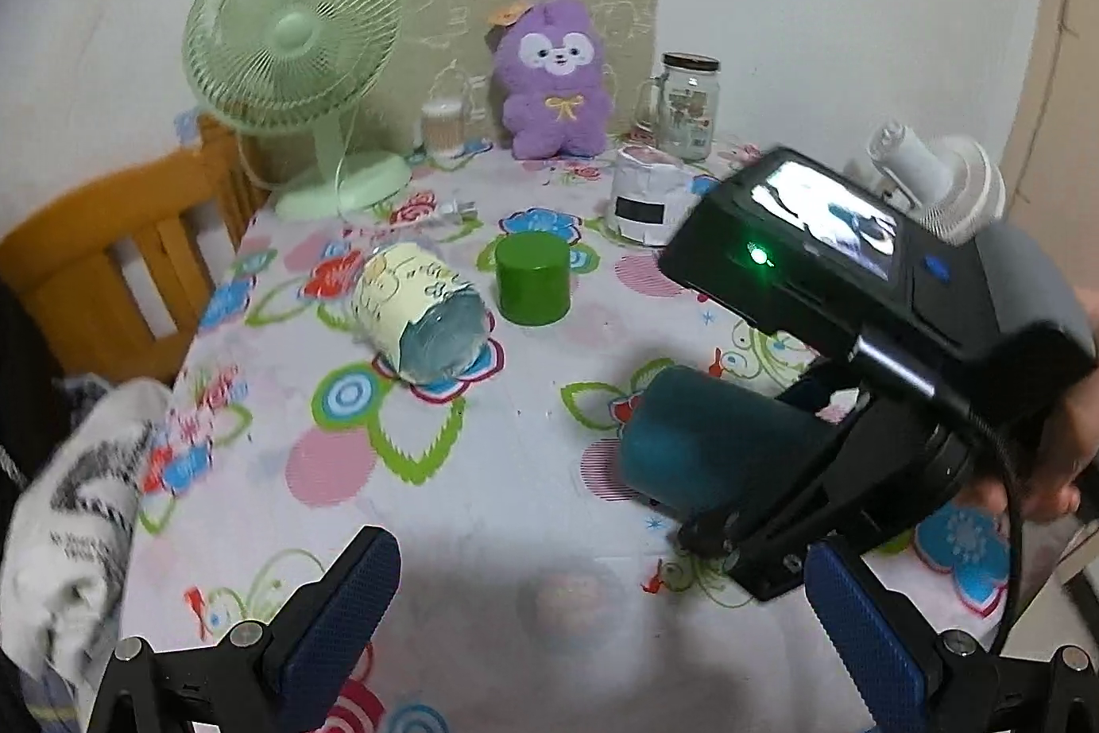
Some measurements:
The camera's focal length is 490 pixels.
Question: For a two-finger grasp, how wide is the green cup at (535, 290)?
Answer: ~0.047 m

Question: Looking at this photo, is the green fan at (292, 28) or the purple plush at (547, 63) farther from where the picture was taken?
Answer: the purple plush

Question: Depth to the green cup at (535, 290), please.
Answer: ~0.306 m

